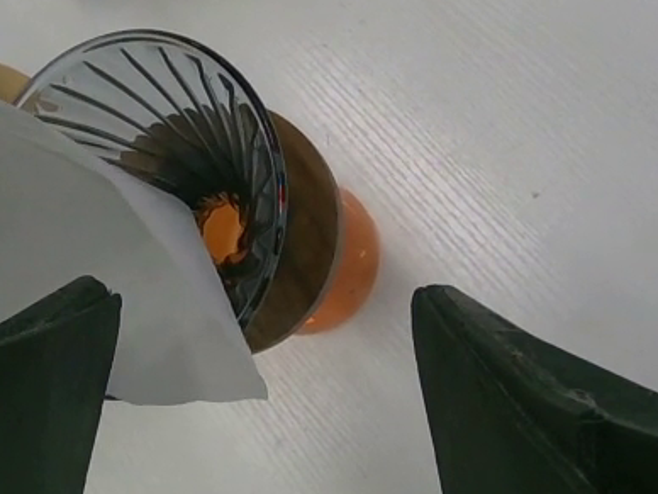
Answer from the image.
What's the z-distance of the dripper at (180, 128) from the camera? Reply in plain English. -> It's 0.238m away.
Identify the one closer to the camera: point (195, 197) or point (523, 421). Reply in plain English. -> point (523, 421)
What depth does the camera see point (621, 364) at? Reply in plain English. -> Looks like 0.346m.
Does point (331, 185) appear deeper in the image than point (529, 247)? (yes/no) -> no
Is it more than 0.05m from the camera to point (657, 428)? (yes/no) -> yes
